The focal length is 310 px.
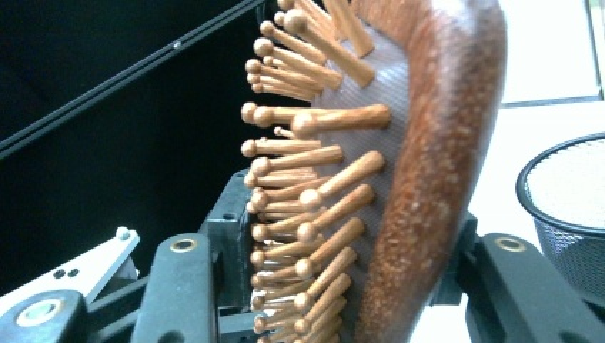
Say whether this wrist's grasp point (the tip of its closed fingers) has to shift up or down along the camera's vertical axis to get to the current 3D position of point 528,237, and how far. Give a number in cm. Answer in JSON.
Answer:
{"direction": "down", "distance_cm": 5.2}

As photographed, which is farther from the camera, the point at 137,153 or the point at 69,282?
the point at 137,153

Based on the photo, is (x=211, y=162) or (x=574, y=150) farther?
(x=211, y=162)

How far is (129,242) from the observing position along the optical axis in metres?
0.146

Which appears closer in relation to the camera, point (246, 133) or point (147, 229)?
point (147, 229)

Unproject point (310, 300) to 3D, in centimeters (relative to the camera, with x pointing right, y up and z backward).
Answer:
(0.2, -3.3, -7.9)

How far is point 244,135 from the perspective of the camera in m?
1.336

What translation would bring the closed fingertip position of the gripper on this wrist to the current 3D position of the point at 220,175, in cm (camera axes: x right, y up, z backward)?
(-34.7, -1.0, -117.7)

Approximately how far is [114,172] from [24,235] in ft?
0.999

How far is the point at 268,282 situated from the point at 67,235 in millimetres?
1198

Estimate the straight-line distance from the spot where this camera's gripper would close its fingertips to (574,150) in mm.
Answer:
192

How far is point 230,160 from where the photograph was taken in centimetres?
130.9

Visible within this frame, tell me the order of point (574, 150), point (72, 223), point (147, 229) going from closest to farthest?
1. point (574, 150)
2. point (72, 223)
3. point (147, 229)

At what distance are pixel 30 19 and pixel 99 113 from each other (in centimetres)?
29.5

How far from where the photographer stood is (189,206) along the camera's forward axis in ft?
4.003

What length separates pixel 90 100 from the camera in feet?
3.213

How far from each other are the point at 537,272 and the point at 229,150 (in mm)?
1288

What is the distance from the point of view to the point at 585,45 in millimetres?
1083

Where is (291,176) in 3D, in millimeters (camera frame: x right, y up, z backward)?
(-3, -2, -86)

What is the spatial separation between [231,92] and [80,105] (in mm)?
525

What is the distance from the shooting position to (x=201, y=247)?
0.072 metres

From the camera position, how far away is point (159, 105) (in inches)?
43.73

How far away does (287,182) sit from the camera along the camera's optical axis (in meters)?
0.086

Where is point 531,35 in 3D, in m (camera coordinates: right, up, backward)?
(0.869, 0.514, -1.163)

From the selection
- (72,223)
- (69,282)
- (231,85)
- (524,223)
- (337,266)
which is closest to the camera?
(337,266)

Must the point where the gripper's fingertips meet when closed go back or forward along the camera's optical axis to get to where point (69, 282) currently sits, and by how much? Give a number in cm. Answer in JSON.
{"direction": "forward", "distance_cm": 1.9}

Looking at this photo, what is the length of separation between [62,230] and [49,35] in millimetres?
598
